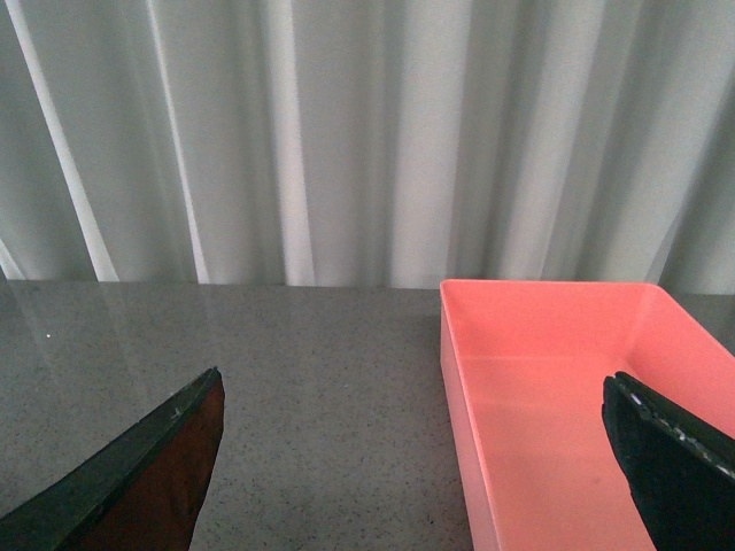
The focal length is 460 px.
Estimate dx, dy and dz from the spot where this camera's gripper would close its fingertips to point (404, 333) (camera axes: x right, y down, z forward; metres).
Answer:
(0.041, 0.046, 0.503)

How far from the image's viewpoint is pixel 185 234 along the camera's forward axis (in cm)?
70.3

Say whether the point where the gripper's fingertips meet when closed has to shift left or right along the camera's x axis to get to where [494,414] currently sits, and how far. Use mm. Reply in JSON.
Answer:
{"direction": "right", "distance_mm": 126}

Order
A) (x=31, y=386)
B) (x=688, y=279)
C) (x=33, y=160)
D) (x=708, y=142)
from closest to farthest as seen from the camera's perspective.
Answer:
(x=31, y=386) → (x=708, y=142) → (x=33, y=160) → (x=688, y=279)

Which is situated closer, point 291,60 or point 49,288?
point 291,60

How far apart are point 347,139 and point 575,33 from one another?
0.298 metres

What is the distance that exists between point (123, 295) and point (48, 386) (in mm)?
198

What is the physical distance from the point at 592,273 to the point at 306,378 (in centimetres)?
49.0

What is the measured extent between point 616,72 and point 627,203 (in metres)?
0.181

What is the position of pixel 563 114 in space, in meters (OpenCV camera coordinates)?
(0.245, -0.209, 0.568)

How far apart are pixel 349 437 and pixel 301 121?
37.9 centimetres

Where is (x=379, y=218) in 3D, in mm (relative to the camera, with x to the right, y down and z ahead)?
(18, -95, 696)

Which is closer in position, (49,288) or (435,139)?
(435,139)

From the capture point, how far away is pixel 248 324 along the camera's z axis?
2.046 ft

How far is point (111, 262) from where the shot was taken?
0.697 metres

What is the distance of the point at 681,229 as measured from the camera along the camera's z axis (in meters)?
0.660

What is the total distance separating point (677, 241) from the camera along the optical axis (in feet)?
2.191

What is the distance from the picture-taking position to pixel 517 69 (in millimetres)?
581

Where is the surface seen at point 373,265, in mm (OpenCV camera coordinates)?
(10, -25, 739)

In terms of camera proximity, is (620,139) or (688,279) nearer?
(620,139)

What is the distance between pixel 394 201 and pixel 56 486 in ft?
2.036

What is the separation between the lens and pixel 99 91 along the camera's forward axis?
1.926 feet

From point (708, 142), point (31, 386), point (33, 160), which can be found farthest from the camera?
point (33, 160)

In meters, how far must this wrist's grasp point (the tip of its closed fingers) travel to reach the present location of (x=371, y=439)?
0.376

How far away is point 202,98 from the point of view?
578 mm

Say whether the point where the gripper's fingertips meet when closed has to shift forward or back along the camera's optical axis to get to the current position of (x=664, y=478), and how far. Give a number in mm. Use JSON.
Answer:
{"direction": "back", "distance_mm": 19}

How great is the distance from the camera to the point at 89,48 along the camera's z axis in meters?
0.561
